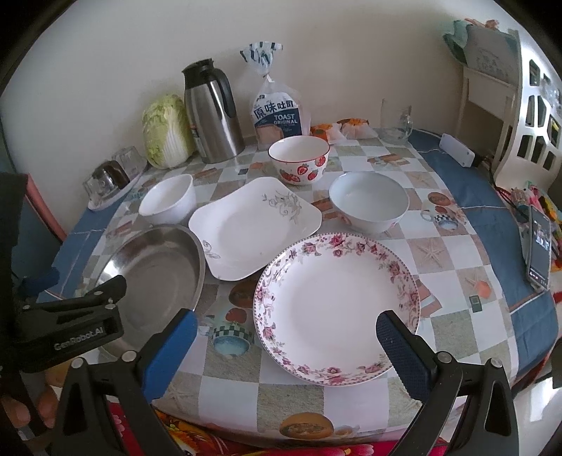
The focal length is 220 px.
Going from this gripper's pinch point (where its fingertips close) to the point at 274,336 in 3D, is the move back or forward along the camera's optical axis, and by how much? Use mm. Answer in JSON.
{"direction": "forward", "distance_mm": 83}

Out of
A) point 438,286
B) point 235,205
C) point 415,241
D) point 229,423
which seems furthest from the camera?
point 235,205

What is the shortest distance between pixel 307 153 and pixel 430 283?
328 mm

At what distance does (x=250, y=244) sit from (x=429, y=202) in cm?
32.4

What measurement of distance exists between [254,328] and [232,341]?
0.031 meters

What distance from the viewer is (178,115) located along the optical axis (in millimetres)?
434

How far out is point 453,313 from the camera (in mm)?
202

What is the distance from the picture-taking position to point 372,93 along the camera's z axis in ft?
1.565

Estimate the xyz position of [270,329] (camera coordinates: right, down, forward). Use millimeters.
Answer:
(-15, 87, 216)

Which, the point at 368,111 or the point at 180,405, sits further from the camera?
the point at 368,111

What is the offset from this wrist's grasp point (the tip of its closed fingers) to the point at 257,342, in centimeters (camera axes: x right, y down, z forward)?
(-3.1, 7.0, 9.5)

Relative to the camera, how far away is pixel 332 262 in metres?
0.270

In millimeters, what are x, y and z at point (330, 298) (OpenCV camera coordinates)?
(53, 59, 242)

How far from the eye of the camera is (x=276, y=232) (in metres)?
0.319

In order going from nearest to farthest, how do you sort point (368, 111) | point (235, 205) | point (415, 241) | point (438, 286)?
point (438, 286)
point (415, 241)
point (235, 205)
point (368, 111)

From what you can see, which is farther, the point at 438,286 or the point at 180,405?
the point at 438,286

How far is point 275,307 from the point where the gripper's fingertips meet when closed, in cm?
11.5

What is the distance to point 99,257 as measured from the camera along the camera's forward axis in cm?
35.5

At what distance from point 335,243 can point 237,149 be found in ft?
1.311

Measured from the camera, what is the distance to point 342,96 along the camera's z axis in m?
0.500

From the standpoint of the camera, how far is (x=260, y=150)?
51.5 cm

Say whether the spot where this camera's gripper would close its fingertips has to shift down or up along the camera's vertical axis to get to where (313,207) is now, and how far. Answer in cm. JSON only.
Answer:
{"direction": "up", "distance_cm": 9.3}

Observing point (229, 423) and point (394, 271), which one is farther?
point (394, 271)

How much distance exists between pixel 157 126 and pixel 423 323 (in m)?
0.665

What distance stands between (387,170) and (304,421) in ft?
1.484

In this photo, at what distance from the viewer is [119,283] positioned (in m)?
0.138

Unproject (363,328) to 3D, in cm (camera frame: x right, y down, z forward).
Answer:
(8.6, 8.9, 21.3)
